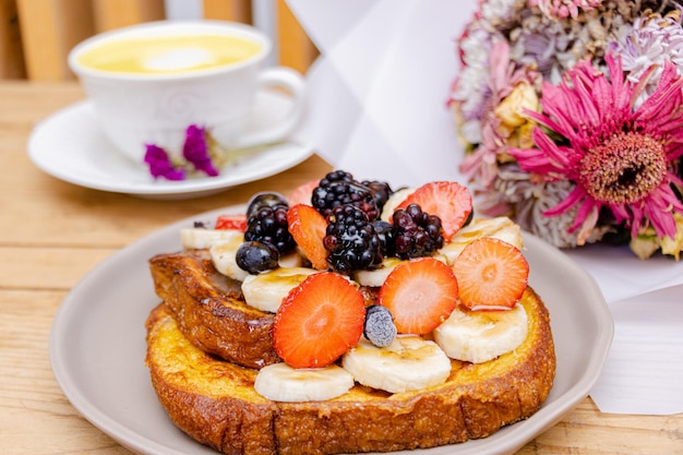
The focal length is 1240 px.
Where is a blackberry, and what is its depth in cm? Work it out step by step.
Pixel: (351, 240)
Edge pixels: (339, 205), (360, 267)
Span in the image = √((360 - 339)² + (267 - 205)²) = 65 px
Real span ≈ 2.2 cm
Distance = focal length · real span / span in the image = 1240 · 2.2 / 65 = 42.0 cm
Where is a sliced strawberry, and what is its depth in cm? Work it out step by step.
Pixel: (319, 321)
Edge pixels: (284, 360), (351, 284)
Span in the image = √((351 - 284)² + (360 - 284)²) = 101 px
Real span ≈ 3.2 cm
Distance = focal length · real span / span in the image = 1240 · 3.2 / 101 = 39.3 cm
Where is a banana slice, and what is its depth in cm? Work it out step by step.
Pixel: (398, 364)
Edge pixels: (342, 363), (450, 366)
Span in the image = √((450 - 342)² + (366 - 363)²) = 108 px
Real span ≈ 3.4 cm
Distance = focal length · real span / span in the image = 1240 · 3.4 / 108 = 39.0 cm
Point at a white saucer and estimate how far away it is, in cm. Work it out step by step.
Pixel: (118, 174)
Edge pixels: (28, 154), (308, 156)
Span in the image = √((308 - 28)² + (156 - 154)²) = 280 px
Real span ≈ 13.7 cm
Distance = focal length · real span / span in the image = 1240 · 13.7 / 280 = 60.7 cm
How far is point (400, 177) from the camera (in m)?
0.584
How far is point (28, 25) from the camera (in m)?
0.836
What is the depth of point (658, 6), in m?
0.476
